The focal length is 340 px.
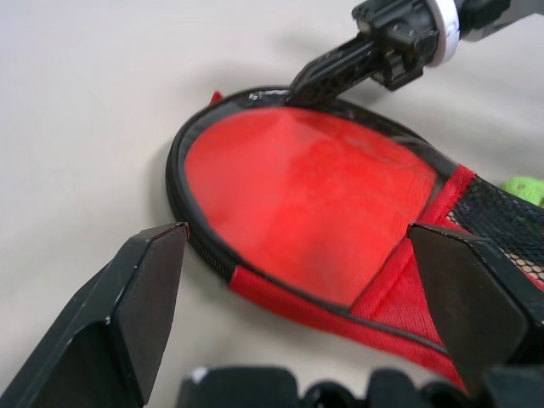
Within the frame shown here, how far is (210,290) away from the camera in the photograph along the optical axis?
0.535 ft

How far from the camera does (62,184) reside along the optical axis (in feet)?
0.62

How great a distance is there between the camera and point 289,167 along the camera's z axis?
0.21 metres

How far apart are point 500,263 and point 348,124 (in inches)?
7.57

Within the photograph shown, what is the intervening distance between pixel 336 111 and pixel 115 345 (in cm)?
22.8

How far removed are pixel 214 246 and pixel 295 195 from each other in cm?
5.6

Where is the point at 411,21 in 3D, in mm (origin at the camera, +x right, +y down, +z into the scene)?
(91, -120, 219)

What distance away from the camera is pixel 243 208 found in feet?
0.59

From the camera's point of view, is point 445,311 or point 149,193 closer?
point 445,311

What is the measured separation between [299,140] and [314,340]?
0.424 feet

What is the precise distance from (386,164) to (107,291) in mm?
202

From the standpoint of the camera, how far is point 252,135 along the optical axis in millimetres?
219

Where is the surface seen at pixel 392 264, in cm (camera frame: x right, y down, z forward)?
(6.1, 3.1, 17.1)

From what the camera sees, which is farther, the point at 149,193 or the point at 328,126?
the point at 328,126

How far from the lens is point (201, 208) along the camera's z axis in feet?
0.57

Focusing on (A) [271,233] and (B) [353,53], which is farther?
(B) [353,53]

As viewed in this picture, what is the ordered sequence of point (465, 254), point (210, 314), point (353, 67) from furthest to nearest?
point (353, 67) > point (210, 314) > point (465, 254)

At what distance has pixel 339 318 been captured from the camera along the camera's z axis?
150 millimetres

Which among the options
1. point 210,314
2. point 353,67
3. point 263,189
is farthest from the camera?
point 353,67

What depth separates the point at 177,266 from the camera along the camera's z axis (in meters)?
0.09

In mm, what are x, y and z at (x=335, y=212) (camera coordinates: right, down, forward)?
(35, 5, 190)

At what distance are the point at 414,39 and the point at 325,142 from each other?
8.7 cm

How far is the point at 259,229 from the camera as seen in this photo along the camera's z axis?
0.17 metres
